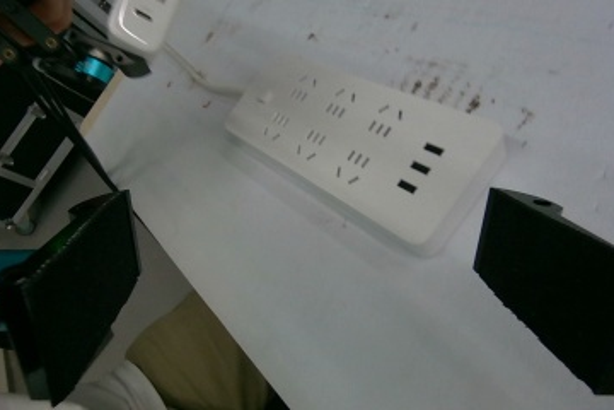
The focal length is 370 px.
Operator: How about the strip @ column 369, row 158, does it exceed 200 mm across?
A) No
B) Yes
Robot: A) No
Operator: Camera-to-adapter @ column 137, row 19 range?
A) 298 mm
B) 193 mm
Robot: B) 193 mm
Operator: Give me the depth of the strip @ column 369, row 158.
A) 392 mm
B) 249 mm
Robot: B) 249 mm
